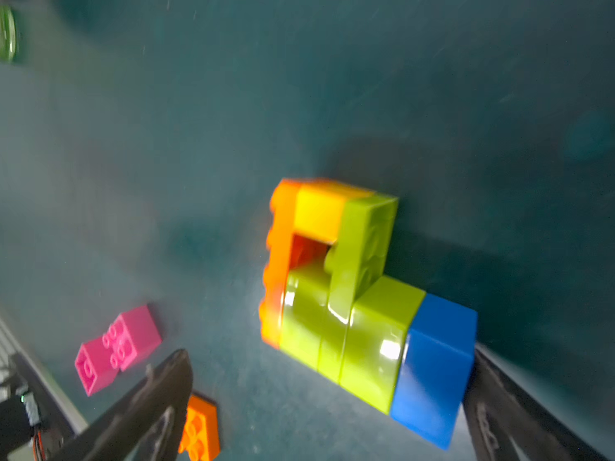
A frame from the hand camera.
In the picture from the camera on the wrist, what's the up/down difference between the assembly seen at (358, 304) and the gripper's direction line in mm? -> up: 18
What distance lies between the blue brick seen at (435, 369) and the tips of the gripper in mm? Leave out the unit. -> 36
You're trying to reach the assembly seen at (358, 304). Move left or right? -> right
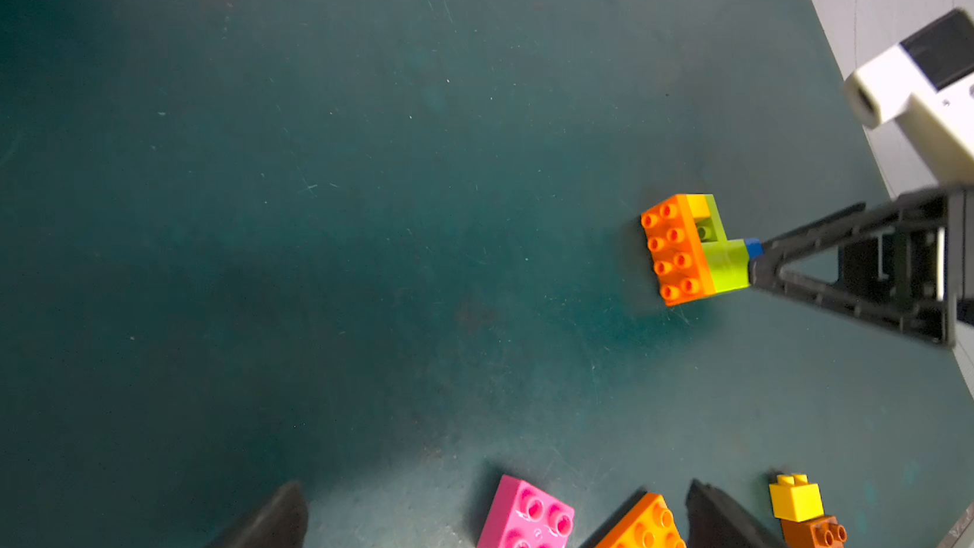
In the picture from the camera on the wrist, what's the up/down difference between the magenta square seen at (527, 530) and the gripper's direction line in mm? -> down: 74
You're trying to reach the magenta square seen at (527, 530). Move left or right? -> right
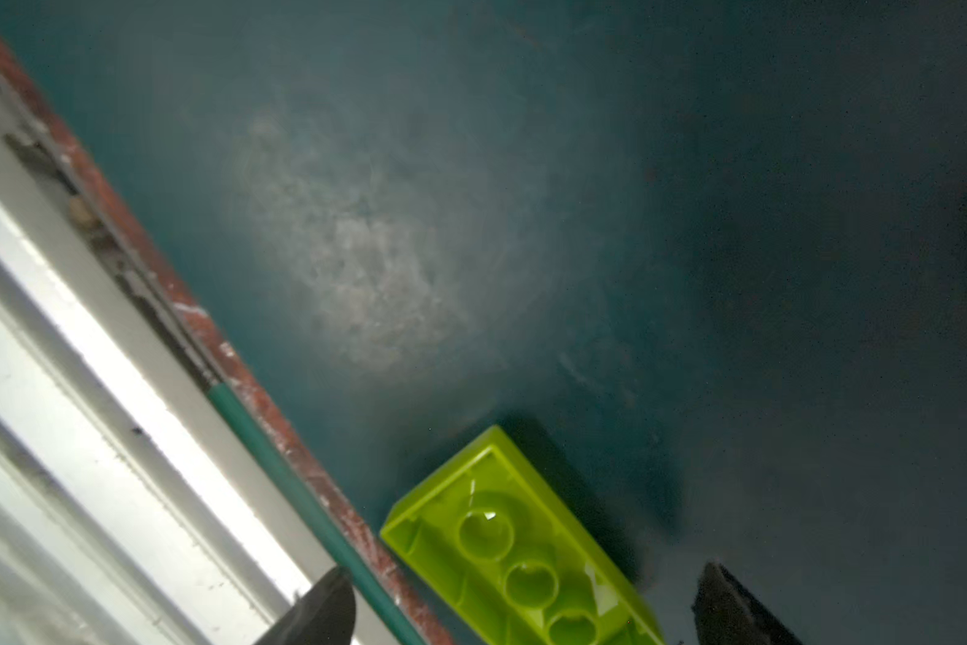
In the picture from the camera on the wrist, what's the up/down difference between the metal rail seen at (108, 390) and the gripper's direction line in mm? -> up: 37
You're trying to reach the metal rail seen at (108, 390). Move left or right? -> left
